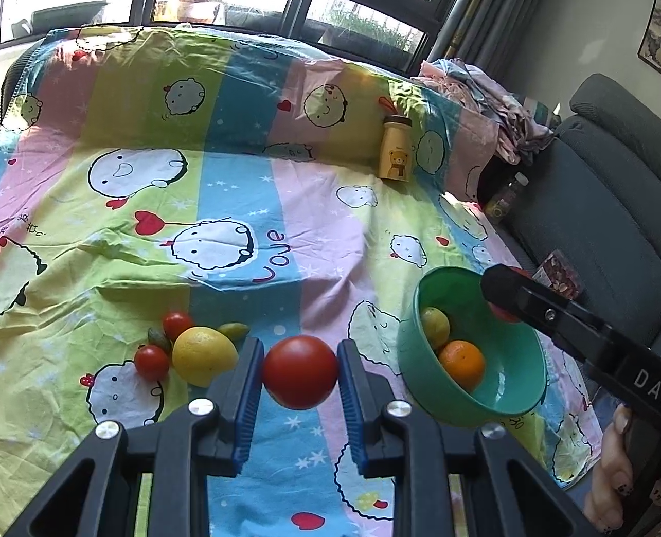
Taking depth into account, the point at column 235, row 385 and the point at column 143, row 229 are 33.0 cm apart.
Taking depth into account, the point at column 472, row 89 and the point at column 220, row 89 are 66.0 cm apart.
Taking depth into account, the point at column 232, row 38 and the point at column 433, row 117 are 49.9 cm apart.
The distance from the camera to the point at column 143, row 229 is 33.6 cm.
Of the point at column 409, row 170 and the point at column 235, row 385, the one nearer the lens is the point at column 235, row 385.
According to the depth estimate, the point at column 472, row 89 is 71.0 cm from the camera.
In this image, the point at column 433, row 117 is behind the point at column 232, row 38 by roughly 19.1 cm.
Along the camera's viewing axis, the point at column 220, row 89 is 49.0 cm out.
